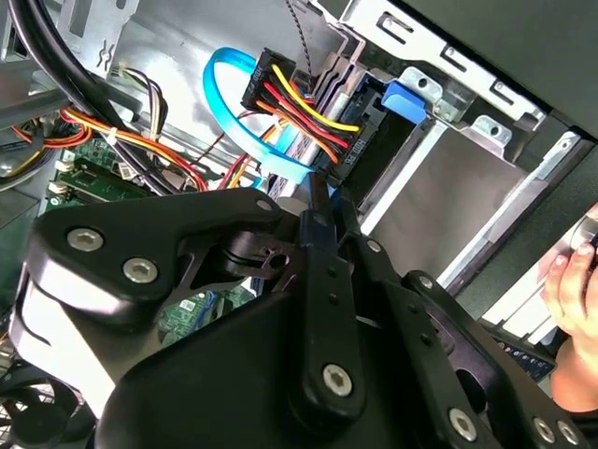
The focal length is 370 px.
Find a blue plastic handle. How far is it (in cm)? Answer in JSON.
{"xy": [411, 94], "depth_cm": 13.9}
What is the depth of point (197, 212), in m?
0.093
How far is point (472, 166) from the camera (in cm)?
21.3
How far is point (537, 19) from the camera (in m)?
0.113
